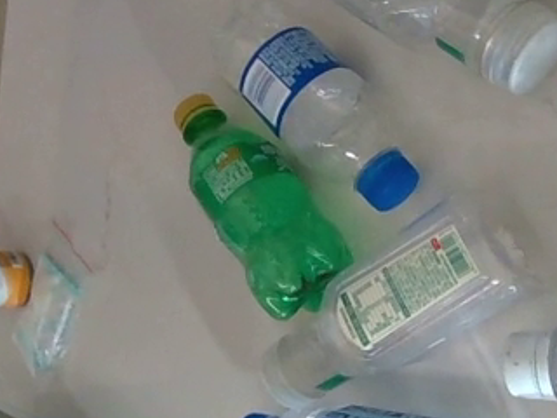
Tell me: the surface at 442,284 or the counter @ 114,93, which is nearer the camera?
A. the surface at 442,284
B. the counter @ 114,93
A
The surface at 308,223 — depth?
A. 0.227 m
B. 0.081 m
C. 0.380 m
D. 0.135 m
C
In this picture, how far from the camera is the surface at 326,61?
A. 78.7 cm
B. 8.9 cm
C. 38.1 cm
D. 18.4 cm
C
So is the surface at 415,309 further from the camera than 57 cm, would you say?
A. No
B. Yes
A
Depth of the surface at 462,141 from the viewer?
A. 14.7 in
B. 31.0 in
A
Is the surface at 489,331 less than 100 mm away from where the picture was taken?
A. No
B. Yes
A
